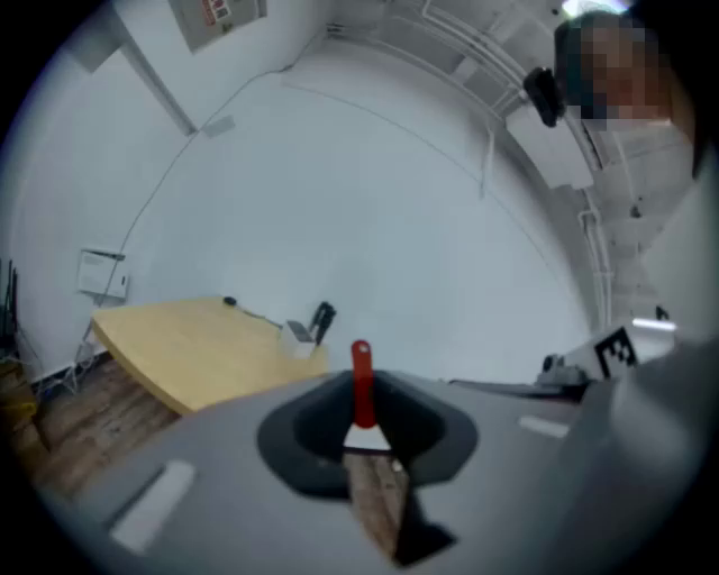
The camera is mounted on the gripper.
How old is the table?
Can't tell from the photo.

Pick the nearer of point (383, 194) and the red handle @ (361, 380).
The red handle @ (361, 380) is closer.

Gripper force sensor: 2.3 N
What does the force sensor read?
The gripper force sensor reads 2.3 N.

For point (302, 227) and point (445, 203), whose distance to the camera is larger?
Point (445, 203) lies farther out.

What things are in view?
A red-handled tool, a light wooden table with a few small items on it, a white wall, ceiling pipes, a black-and-white marker and part of a person.

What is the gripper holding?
It appears to be holding a scraper-like tool with a red handle.

